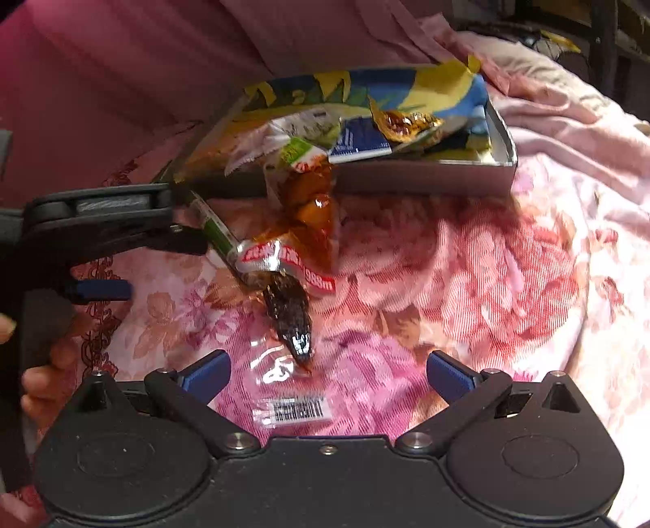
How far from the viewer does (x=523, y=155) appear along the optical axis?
25.7 cm

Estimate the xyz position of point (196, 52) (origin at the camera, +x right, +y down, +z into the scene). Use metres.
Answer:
(-0.238, -0.409, 0.392)

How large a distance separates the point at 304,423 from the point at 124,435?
0.113 metres

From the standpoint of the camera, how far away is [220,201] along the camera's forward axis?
27.2 centimetres

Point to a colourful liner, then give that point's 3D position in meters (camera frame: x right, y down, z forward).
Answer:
(399, 93), at (0.096, -0.249, 0.343)

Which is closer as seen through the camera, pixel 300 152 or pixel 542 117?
pixel 300 152

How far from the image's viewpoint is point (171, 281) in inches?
9.13

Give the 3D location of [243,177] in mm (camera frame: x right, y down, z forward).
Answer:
(-75, -90, 250)

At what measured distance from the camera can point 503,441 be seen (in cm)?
5.1

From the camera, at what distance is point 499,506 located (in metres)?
0.034

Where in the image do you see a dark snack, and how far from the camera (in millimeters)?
(291,321), 184 millimeters

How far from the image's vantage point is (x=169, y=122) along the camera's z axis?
1.486 ft

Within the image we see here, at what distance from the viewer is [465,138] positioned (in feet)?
0.843

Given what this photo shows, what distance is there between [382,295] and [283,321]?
0.218ft

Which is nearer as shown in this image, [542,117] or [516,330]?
[516,330]

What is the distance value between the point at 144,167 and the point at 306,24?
398 millimetres

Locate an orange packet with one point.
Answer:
(313,219)

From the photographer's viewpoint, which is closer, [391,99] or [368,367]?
[368,367]

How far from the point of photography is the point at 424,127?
0.250m
